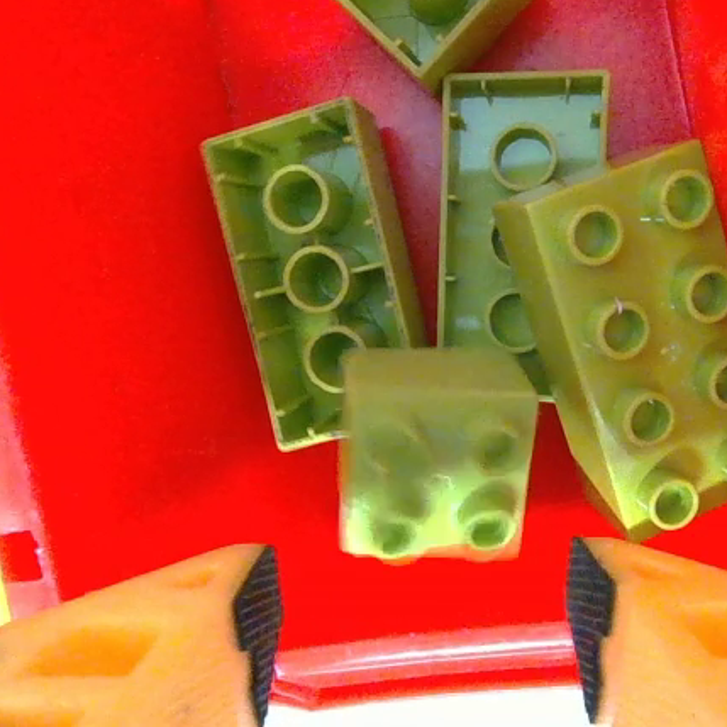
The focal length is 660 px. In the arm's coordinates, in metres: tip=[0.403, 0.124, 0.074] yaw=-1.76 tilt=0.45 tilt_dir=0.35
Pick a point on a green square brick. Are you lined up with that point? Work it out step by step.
Green square brick: pixel (434, 456)
Going straight down, the gripper lands at: (444, 532)
Gap right in the image: about -0.001 m
Gap up in the image: about 0.013 m
Image right, in the arm's axes = (cos(yaw), sin(yaw)) = (cos(-1.76), sin(-1.76)) = (-0.188, -0.982)
Image up, in the arm's axes = (-sin(yaw), cos(yaw)) = (0.982, -0.188)
Move = gap right * image right + gap up * image up = -0.001 * (-0.188, -0.982) + 0.013 * (0.982, -0.188) = (0.013, -0.001) m
Target = tip + move = (0.403, 0.124) + (0.013, -0.001) = (0.416, 0.123) m
Distance to move = sqrt(0.013^2 + (-0.001)^2) = 0.013 m
Lined up (within 0.02 m)? 0.013 < 0.02, so yes
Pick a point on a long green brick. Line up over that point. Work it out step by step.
Long green brick: pixel (299, 180)
Going straight down, the gripper lands at: (444, 532)
Gap right in the image: about -0.031 m
Gap up in the image: about 0.060 m
Image right, in the arm's axes = (cos(yaw), sin(yaw)) = (cos(-1.76), sin(-1.76)) = (-0.188, -0.982)
Image up, in the arm's axes = (-sin(yaw), cos(yaw)) = (0.982, -0.188)
Move = gap right * image right + gap up * image up = -0.031 * (-0.188, -0.982) + 0.060 * (0.982, -0.188) = (0.065, 0.019) m
Target = tip + move = (0.403, 0.124) + (0.065, 0.019) = (0.468, 0.143) m
Distance to move = sqrt(0.065^2 + 0.019^2) = 0.068 m
Lined up before the move (within 0.02 m)? 0.068 >= 0.02, so no
